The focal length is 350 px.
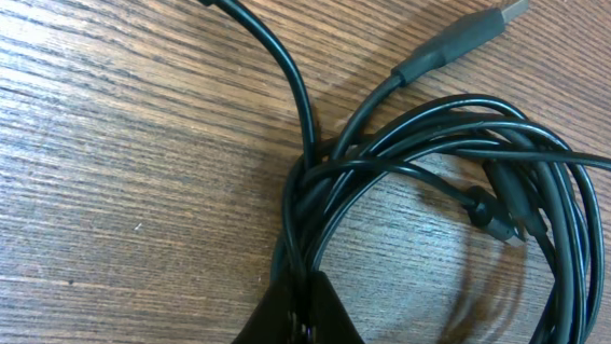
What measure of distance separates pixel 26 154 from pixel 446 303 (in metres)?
0.140

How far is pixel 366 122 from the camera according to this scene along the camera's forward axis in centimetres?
11.0

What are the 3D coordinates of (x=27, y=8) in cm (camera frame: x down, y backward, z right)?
(-3.8, -8.0, -6.5)

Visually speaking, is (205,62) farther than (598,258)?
No

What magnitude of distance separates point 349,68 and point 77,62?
0.241 ft

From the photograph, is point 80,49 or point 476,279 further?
point 476,279

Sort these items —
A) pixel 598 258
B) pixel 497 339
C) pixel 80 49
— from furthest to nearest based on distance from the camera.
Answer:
pixel 497 339 > pixel 598 258 > pixel 80 49

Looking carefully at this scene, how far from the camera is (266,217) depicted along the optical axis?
104 millimetres

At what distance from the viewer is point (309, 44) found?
4.02 inches

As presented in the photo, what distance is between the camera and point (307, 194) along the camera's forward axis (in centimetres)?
9.8

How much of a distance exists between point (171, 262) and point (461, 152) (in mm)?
90

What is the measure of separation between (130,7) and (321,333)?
0.288ft

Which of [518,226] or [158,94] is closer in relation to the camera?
[158,94]

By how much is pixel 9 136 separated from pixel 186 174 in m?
0.041

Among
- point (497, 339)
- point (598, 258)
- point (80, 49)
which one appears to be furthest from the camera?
point (497, 339)

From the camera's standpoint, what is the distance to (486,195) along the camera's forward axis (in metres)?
0.119

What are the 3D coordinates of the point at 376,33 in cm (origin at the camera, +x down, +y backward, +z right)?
(-4.3, -10.8, 2.2)

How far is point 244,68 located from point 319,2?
3.0 centimetres

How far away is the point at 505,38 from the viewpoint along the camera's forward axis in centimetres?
12.4

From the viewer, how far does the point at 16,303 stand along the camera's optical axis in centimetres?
8.7

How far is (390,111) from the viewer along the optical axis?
113 millimetres

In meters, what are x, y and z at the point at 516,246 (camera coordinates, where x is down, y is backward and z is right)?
(0.029, -0.138, 0.084)

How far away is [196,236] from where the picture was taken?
99mm
